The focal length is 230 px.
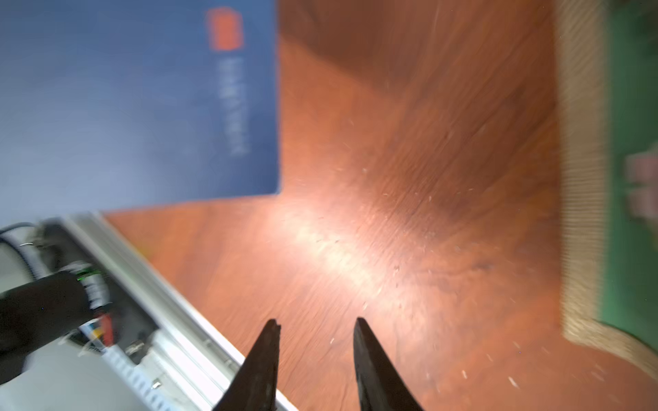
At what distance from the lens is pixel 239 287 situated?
0.223 meters

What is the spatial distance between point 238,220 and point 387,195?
131 millimetres

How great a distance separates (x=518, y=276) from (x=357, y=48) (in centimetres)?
17.3

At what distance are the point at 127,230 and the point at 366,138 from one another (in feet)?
0.910

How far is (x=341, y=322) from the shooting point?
0.636ft

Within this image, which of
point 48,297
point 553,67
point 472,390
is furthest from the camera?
point 48,297

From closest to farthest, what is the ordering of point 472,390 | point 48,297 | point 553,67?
point 553,67
point 472,390
point 48,297

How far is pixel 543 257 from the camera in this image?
142mm

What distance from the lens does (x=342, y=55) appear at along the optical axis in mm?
158

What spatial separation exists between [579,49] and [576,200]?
76 mm

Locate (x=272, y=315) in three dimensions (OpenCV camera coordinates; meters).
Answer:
(-0.046, 0.098, 0.216)

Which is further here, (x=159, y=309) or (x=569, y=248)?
(x=159, y=309)

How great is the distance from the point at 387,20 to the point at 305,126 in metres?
0.081

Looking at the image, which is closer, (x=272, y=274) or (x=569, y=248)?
(x=569, y=248)

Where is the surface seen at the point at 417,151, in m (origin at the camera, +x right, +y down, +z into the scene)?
(0.064, -0.032, 0.153)

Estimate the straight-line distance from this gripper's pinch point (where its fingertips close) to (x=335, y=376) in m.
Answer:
0.144

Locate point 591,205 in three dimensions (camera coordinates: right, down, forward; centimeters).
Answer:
(15.3, 0.1, 13.0)

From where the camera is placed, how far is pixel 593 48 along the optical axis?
0.120m

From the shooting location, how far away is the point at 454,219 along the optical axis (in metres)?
0.154

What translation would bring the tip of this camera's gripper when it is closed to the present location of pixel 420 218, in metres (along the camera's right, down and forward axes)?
(0.068, -0.041, 0.065)

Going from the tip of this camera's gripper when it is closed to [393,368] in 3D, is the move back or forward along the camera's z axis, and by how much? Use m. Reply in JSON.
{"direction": "back", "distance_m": 0.027}

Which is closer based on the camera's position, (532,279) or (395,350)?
(532,279)

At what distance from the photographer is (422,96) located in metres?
0.147

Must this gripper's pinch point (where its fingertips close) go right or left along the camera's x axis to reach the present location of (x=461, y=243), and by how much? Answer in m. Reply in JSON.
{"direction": "right", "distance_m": 0.094}

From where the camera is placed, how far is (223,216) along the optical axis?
0.703 feet

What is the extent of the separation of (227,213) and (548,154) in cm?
23.4

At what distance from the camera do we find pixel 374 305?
18.2 centimetres
